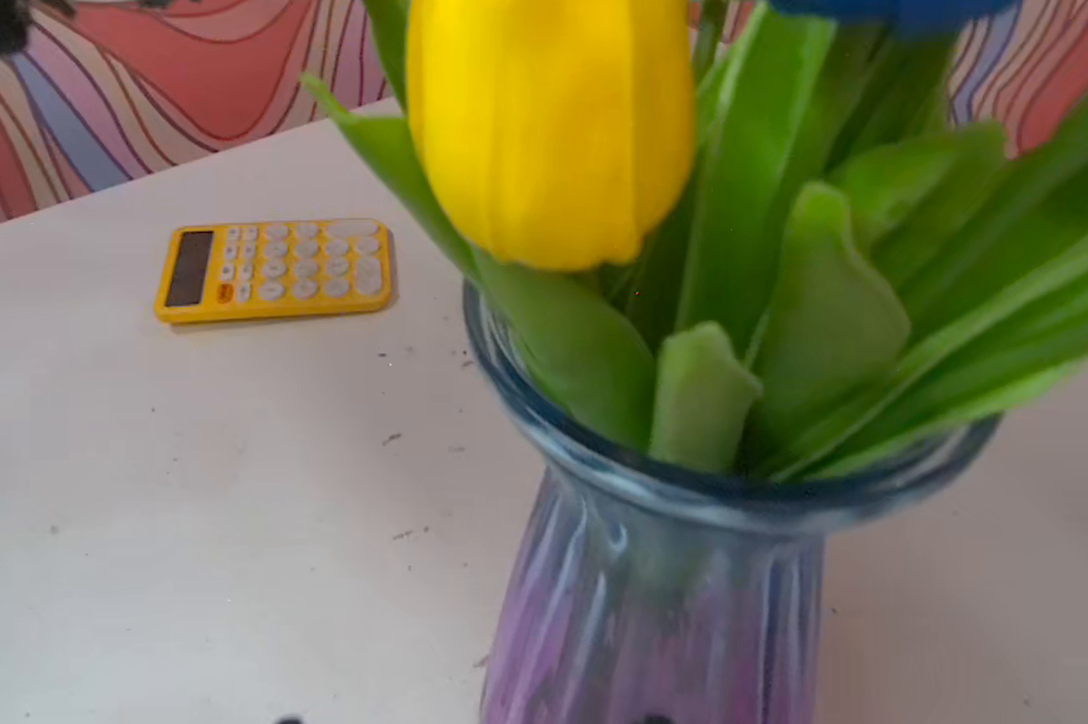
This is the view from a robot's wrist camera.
If a scanner moves across this frame left to right, which of the purple vase at (659,613) or the yellow calculator at (246,272) gets scanned earlier? Answer in JSON.
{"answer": "the yellow calculator"}
If this photo were flipped left-to-right, on which side would the yellow calculator at (246,272) appear, left or right? Answer in JSON.
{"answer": "right"}
In a re-render with exponential distance fog, which would show weaker contrast, the purple vase at (659,613) or the yellow calculator at (246,272)? Answer in JSON.
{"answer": "the yellow calculator"}
